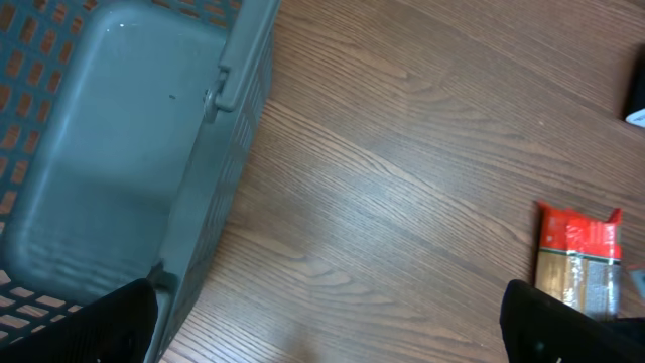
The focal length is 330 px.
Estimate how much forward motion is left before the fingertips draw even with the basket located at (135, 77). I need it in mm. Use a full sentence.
Counting only the direction the gripper points, the basket located at (135, 77) is ahead of the jaw tips by 358 mm.
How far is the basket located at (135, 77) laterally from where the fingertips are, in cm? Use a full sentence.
Laterally, the basket located at (135, 77) lies away from the gripper tips by 24.0 cm to the left.
